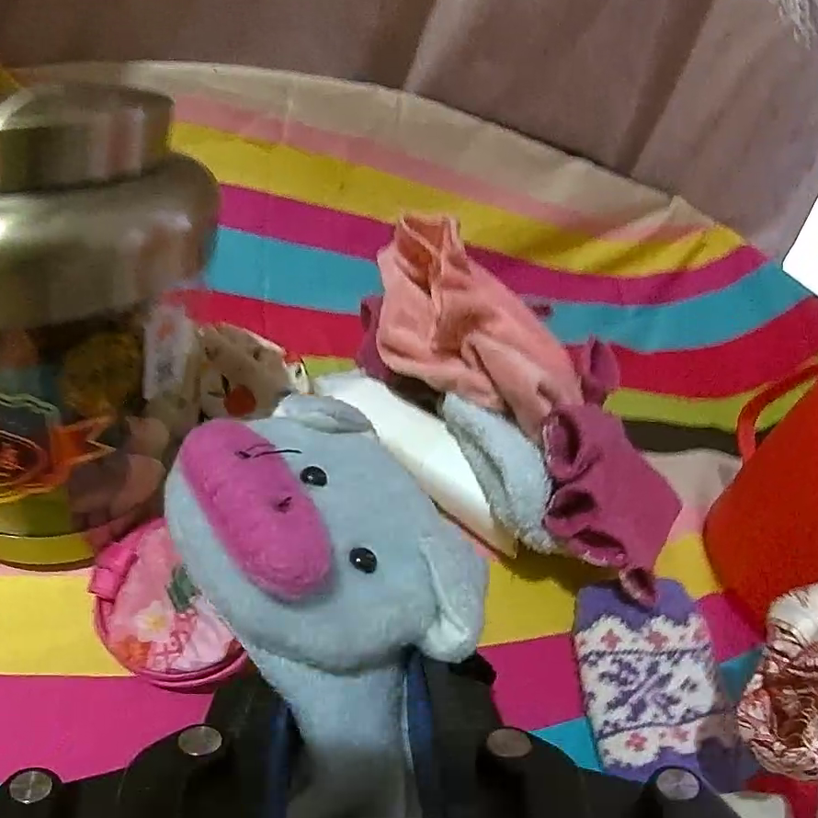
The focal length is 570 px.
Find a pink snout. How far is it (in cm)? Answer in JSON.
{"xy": [258, 509], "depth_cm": 8.9}
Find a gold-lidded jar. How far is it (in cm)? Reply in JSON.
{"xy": [39, 261], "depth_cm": 12.9}
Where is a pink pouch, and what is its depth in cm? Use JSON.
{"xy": [152, 618], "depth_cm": 18.5}
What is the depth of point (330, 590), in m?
0.092
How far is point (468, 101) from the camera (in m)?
0.435
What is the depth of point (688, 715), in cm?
19.4
